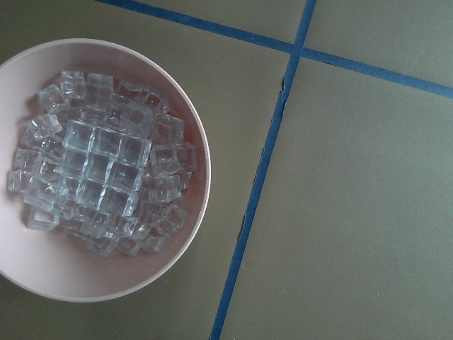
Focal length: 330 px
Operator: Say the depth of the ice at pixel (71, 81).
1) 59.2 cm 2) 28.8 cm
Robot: 2)
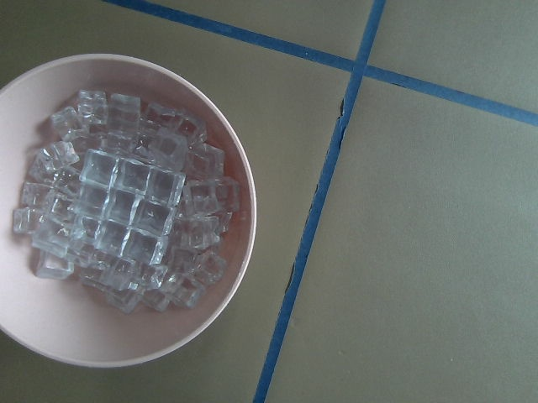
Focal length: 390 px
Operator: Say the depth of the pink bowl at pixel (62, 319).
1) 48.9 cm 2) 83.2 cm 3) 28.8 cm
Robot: 3)
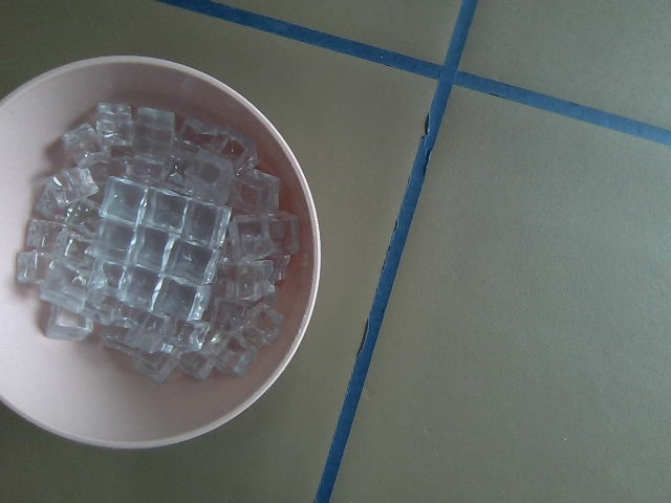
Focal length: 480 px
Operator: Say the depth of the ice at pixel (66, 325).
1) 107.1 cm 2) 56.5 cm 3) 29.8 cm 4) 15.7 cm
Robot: 3)
